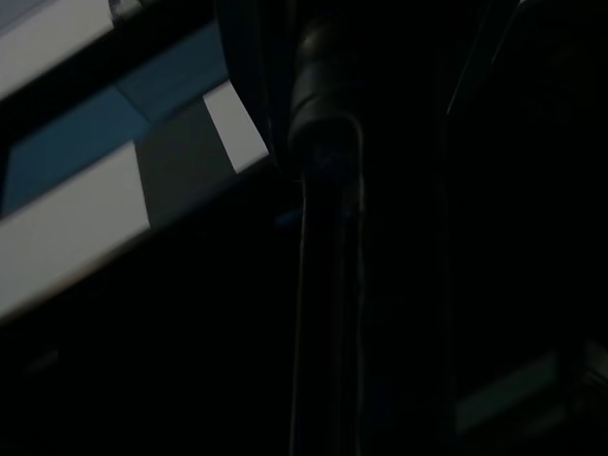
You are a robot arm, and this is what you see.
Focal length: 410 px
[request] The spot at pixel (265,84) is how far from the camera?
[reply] 6.3 centimeters
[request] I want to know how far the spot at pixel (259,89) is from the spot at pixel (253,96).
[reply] 0.2 centimeters
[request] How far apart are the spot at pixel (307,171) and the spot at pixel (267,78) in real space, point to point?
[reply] 1.6 centimeters
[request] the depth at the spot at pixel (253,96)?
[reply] 6.5 centimeters
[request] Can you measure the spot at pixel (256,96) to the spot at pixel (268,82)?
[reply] 0.3 centimeters
